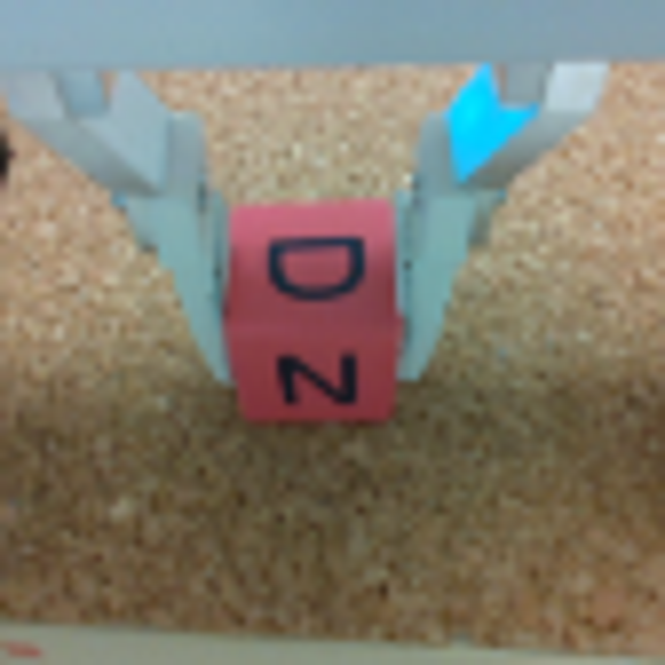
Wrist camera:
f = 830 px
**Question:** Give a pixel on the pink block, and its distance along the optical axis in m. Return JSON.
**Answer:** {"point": [320, 320], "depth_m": 0.164}

